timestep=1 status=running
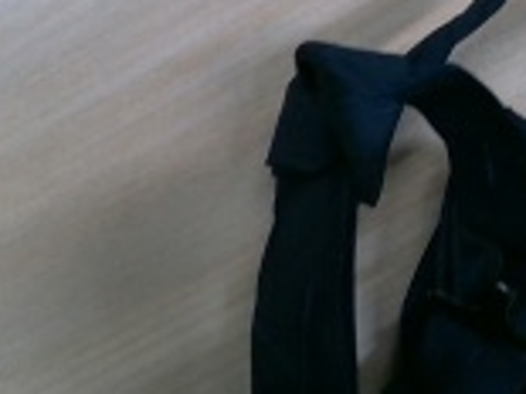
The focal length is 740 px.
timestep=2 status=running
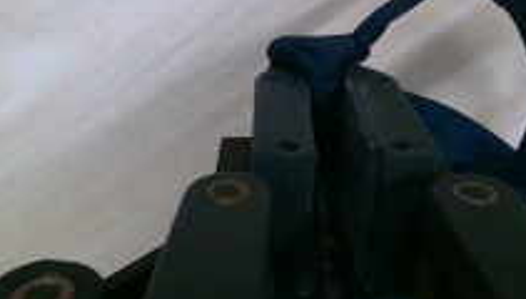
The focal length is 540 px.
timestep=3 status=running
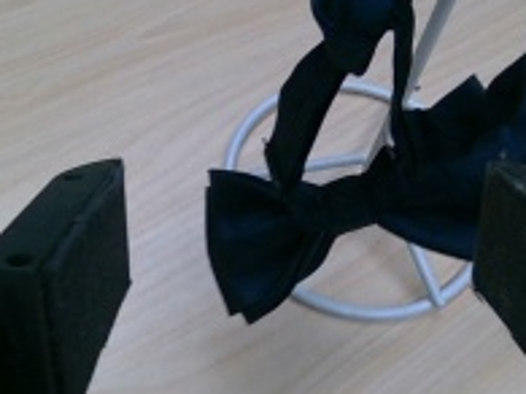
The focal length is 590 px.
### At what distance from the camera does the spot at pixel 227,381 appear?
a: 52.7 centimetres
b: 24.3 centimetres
b

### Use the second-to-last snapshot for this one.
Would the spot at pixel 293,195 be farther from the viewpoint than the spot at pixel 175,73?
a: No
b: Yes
a

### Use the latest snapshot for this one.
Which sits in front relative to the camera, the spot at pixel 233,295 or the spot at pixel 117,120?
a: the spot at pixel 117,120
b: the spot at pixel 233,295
b

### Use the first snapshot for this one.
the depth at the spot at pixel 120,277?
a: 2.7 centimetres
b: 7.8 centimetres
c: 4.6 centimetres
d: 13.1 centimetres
d

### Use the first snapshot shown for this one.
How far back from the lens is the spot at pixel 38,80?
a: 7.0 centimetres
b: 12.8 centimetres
b

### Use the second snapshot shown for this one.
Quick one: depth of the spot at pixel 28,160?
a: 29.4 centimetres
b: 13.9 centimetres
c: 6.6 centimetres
b

